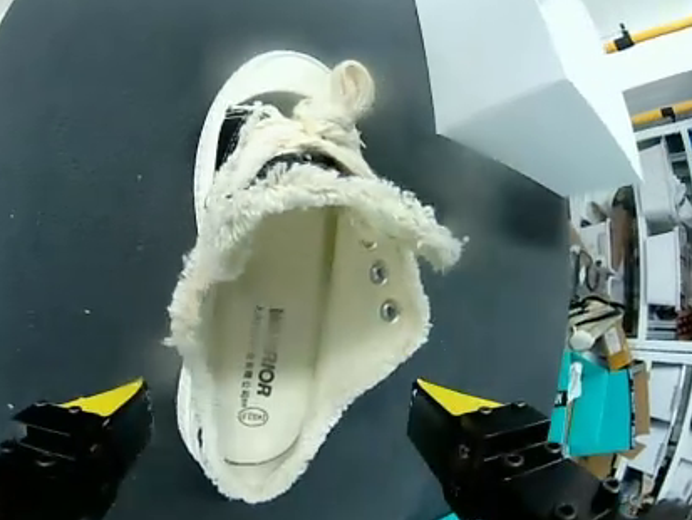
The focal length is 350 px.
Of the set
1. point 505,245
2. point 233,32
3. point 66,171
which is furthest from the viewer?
point 505,245

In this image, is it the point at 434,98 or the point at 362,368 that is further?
the point at 434,98

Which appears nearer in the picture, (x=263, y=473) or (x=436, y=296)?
(x=263, y=473)

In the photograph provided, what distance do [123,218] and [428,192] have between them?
23.4 cm

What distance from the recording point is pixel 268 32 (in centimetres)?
22.4

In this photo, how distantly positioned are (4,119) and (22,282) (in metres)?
0.107

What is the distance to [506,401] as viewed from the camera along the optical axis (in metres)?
0.353

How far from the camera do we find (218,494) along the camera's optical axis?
0.617ft

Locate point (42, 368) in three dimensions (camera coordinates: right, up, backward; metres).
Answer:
(-0.169, -0.063, -0.138)

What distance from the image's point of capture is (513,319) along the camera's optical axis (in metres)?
0.358

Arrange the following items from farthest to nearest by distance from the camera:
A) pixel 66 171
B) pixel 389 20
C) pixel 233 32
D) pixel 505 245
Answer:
pixel 505 245 > pixel 389 20 > pixel 233 32 > pixel 66 171

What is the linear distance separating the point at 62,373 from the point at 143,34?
0.227m

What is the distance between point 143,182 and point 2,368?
0.479 feet

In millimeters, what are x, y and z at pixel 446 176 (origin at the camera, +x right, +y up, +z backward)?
(93, 75, -308)

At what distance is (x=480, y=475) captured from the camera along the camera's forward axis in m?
0.066

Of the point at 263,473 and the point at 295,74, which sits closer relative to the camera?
the point at 263,473

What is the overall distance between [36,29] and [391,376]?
0.377 m

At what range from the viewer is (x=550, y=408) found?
42.1 centimetres

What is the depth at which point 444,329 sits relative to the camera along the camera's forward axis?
297 mm

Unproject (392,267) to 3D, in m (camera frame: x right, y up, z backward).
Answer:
(0.021, -0.003, -0.154)

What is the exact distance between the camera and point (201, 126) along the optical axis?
19.6 centimetres

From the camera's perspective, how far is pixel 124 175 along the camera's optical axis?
17.1cm

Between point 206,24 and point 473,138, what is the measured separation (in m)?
0.250
